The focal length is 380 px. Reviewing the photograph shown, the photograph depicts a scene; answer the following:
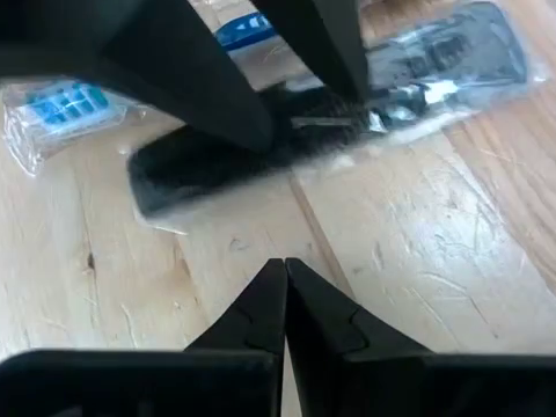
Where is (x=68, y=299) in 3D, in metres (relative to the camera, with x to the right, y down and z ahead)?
(-0.075, 0.033, 0.129)

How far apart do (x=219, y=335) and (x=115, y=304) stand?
8.0cm

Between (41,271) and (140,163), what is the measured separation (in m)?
0.057

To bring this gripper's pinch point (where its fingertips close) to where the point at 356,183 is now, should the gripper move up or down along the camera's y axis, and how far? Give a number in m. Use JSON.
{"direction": "up", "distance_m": 0.027}

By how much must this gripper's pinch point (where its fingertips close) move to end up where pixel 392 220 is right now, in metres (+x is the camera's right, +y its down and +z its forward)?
(0.033, -0.015, 0.010)

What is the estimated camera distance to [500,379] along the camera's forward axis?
3.7 centimetres

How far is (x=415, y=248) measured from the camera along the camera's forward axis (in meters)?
0.117

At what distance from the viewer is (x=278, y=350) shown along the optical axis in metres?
0.060

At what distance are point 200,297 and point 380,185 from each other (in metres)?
0.069

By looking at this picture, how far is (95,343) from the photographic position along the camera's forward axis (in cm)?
12.3

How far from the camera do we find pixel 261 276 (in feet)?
0.303

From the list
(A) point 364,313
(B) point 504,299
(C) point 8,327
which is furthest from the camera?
(C) point 8,327

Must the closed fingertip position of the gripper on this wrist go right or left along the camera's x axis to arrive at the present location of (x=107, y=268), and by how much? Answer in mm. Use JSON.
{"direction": "left", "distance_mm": 63}

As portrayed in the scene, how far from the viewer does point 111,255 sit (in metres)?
0.131

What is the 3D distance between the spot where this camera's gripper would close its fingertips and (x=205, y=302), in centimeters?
3.1

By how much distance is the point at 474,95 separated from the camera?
0.123 m

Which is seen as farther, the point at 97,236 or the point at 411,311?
the point at 97,236

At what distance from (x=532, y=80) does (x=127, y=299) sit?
0.150 metres

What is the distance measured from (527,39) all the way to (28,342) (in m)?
0.199

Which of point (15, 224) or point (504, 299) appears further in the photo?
point (15, 224)

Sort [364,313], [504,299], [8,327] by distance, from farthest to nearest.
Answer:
1. [8,327]
2. [504,299]
3. [364,313]

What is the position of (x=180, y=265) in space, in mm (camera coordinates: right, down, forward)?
(-34, 20, 127)

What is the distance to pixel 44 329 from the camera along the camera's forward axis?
12.7 cm

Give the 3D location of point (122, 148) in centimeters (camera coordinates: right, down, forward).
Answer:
(-6.1, -2.3, 14.2)

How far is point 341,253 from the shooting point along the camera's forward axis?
0.120 m

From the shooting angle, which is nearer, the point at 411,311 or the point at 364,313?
the point at 364,313
